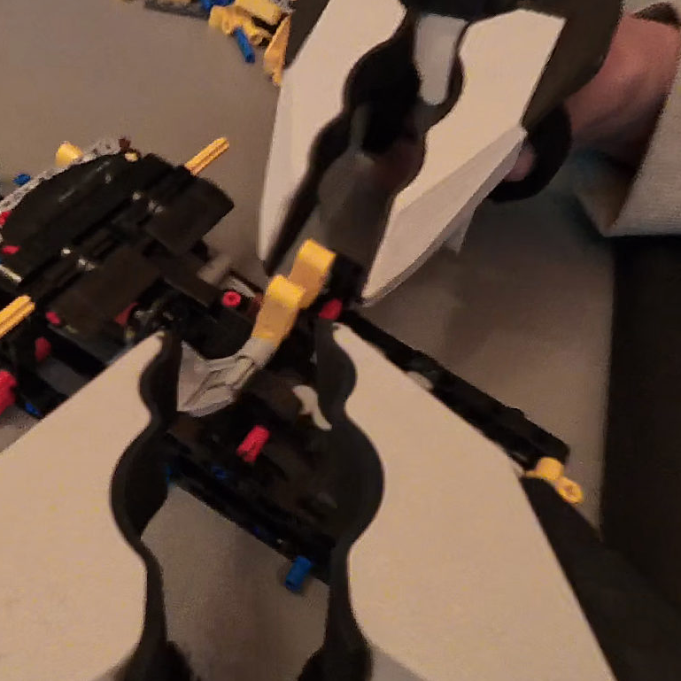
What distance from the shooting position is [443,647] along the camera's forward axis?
7.1cm

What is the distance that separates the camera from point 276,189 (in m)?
0.209

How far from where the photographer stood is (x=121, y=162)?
21.5 centimetres

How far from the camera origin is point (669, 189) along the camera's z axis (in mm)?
331

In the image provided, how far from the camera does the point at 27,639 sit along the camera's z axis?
0.218ft
